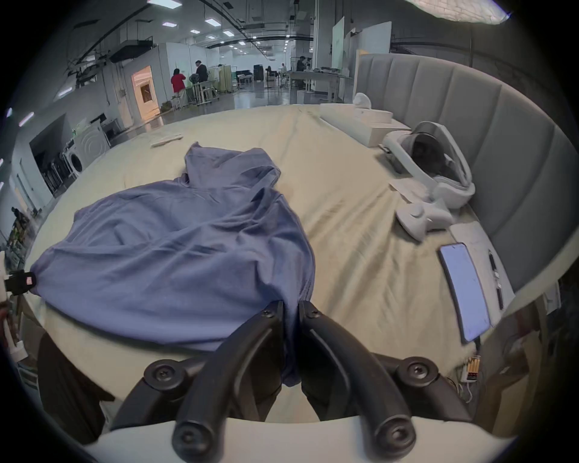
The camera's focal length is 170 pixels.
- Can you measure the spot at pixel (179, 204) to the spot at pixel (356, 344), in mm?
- It's about 280 millimeters.
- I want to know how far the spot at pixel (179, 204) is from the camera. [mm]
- About 232 millimeters from the camera.
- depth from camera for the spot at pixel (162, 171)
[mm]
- Its depth is about 341 millimeters.
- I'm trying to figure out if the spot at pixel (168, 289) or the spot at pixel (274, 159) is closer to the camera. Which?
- The spot at pixel (168, 289) sits closer.
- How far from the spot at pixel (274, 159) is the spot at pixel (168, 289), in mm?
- 309 millimeters
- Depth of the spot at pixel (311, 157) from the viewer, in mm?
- Looks like 356 millimeters.
